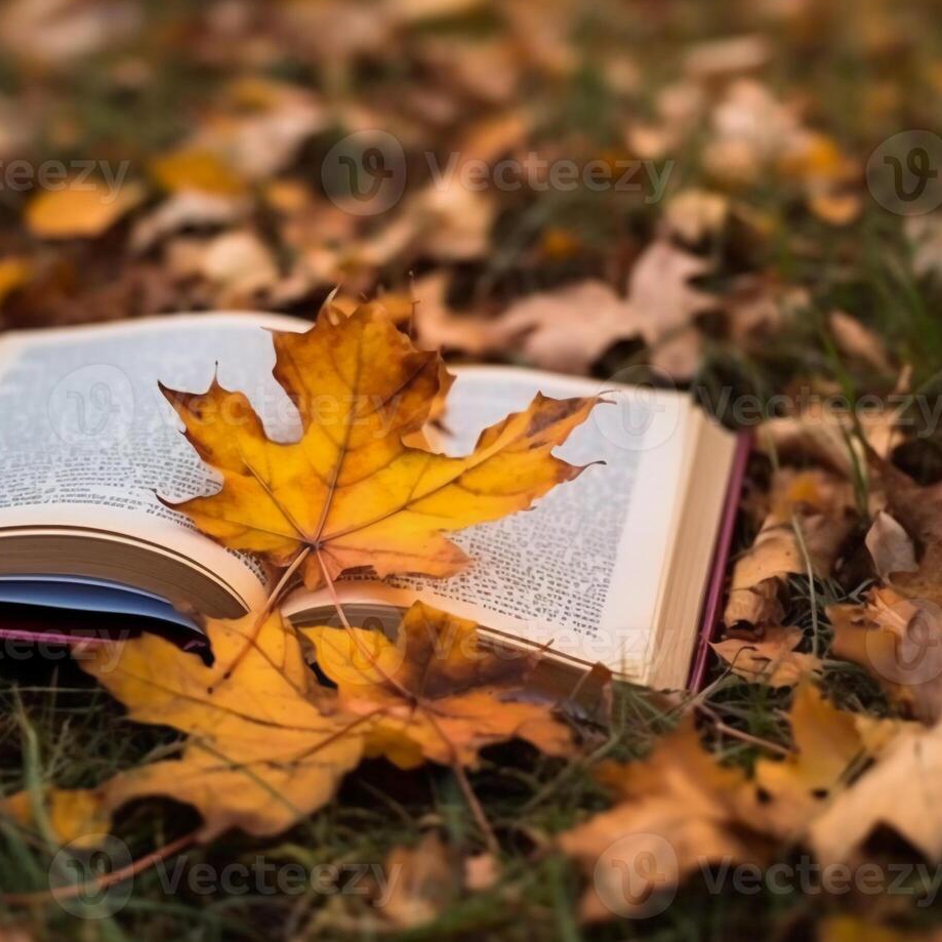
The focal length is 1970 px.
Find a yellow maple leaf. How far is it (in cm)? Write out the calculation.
Pixel: (363, 455)
Opposite edges: (203, 455), (579, 467)
Size in the image = sqrt((579 - 203)^2 + (467 - 455)^2) = 376 px
True size ≈ 10.8 cm
Distance = focal length * true size / size in the image = 1970 * 10.8 / 376 = 56.6 cm
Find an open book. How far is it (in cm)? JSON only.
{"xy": [110, 450], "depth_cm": 59.6}
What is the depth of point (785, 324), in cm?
75.5
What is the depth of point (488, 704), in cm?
53.5
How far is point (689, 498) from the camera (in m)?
0.624
